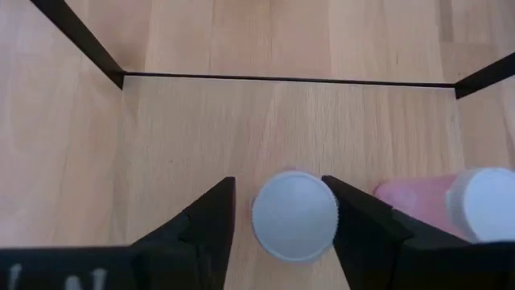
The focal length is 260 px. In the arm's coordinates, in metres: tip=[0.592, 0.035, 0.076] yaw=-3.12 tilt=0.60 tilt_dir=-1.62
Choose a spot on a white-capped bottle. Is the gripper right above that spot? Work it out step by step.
White-capped bottle: pixel (294, 217)
Where the gripper would land: (281, 188)
Gap right in the image ~ 0.000 m
Gap up in the image ~ -0.010 m
Image right, in the arm's axes = (cos(yaw), sin(yaw)) = (cos(-3.12), sin(-3.12)) = (-1.000, -0.022)
Image up, in the arm's axes = (-sin(yaw), cos(yaw)) = (0.022, -1.000)
Move = gap right * image right + gap up * image up = 0.000 * (-1.000, -0.022) + (-0.010) * (0.022, -1.000) = (0.000, 0.010) m
Target = tip + move = (0.592, 0.035) + (0.000, 0.010) = (0.592, 0.045) m
Distance to move = sqrt(0.000**2 + 0.010**2) = 0.010 m
Lined up (within 0.02 m)? 0.010 < 0.02, so yes
